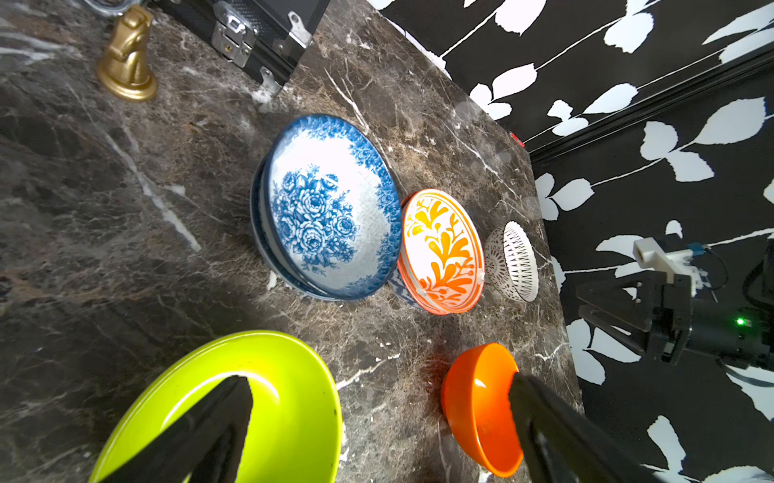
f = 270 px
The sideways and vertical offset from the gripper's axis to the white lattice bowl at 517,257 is 22.7 cm right and 14.6 cm down.
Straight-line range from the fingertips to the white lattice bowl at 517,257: 41.9 cm.
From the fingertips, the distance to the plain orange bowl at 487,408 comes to 29.3 cm.
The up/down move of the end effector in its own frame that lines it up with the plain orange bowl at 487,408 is 22.6 cm down.
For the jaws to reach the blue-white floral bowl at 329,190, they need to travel 4.3 cm left, 1.6 cm up and 15.8 cm forward.
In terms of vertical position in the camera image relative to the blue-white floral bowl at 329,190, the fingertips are further down.
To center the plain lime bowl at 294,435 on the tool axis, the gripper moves 5.6 cm left and 10.4 cm down.
